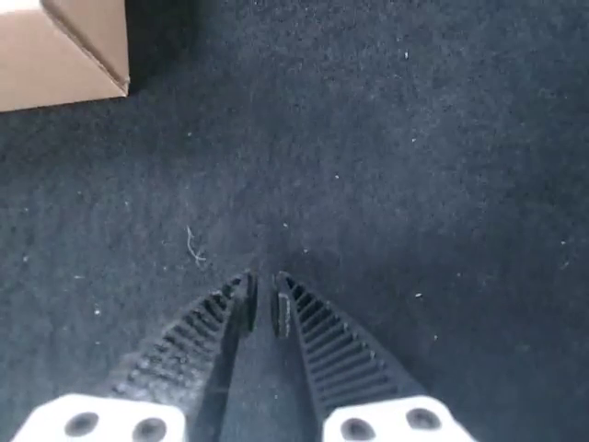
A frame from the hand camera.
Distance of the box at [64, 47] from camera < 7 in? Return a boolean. True
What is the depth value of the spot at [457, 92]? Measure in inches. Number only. 6.3
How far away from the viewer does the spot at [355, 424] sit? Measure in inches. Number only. 3.1
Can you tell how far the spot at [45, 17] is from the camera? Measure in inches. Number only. 4.4
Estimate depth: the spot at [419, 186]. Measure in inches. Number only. 6.2
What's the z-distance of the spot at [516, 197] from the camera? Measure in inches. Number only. 6.0
